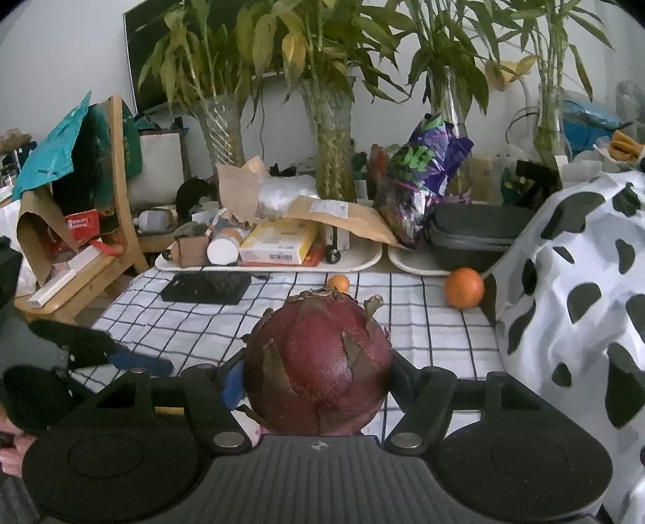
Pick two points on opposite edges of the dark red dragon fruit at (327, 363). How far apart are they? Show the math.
Physical size ~ 5.6 cm
Edges: (245, 358), (389, 367)
Size in pixels = sqrt((389 - 245)**2 + (367 - 358)**2) = 144 px
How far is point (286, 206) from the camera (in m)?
0.545
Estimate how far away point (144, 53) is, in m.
0.814
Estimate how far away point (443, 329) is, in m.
0.331
